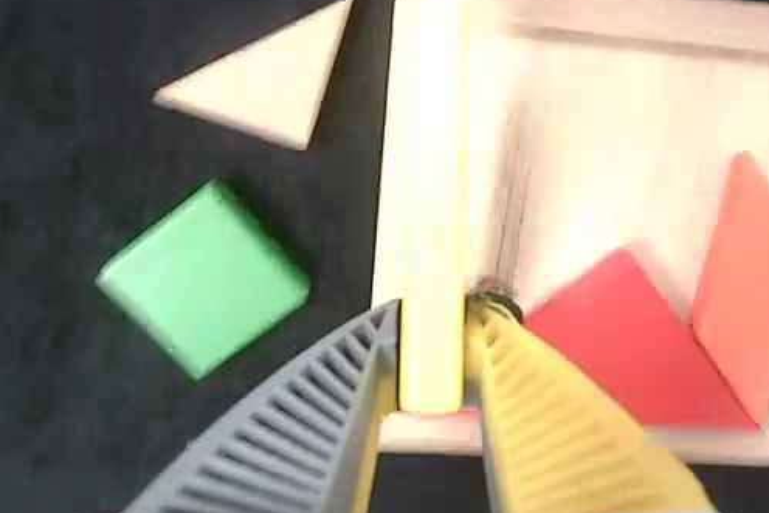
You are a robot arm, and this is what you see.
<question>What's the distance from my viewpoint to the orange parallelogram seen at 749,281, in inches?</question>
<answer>7.2</answer>
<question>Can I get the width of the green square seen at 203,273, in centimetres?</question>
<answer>3.7</answer>
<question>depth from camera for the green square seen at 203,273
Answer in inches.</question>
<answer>6.8</answer>
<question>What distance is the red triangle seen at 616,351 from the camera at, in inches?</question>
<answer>7.3</answer>
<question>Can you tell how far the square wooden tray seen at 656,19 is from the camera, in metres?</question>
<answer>0.161</answer>
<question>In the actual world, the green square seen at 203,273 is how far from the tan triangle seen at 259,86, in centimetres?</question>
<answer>4.8</answer>
